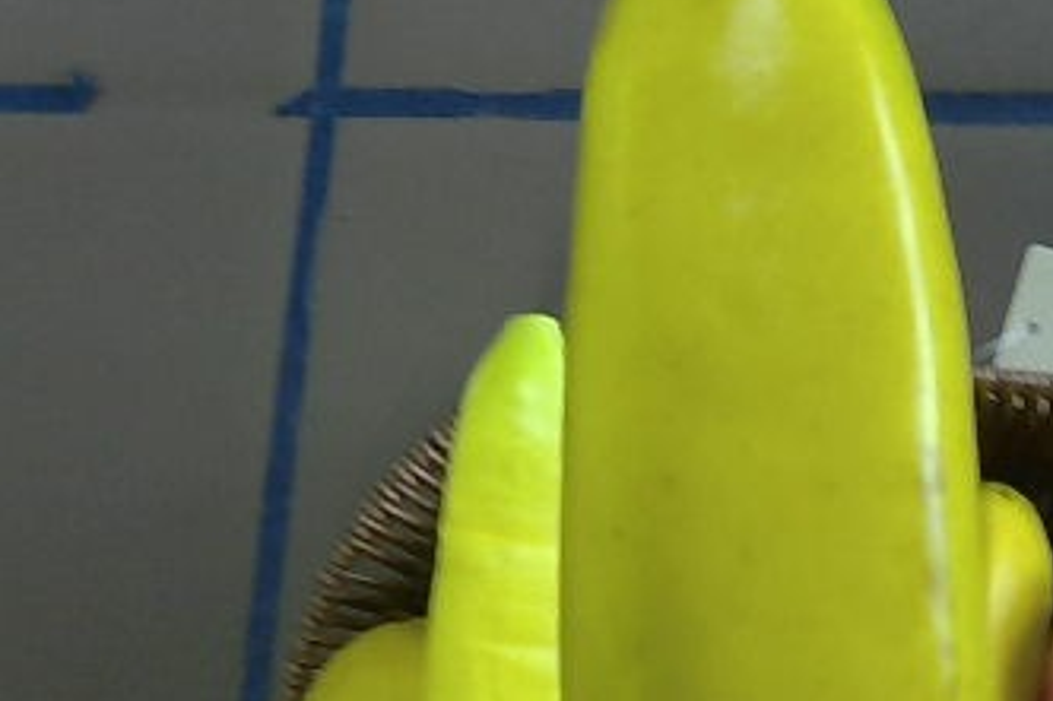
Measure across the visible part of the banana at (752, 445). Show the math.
Actual size ≈ 3.6 cm
Opposite edges: (566, 449), (975, 442)
Apparent size = √((975 - 566)² + (449 - 442)²) = 409 px
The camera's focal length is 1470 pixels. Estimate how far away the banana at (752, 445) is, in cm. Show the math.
Depth = focal length · actual size / apparent size = 1470 · 3.6 / 409 = 12.9 cm
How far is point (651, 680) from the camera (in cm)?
12.3
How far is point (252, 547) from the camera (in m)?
0.461
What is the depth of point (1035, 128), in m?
0.423
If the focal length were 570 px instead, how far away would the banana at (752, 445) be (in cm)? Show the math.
Depth = focal length · actual size / apparent size = 570 · 3.6 / 409 = 5.0 cm
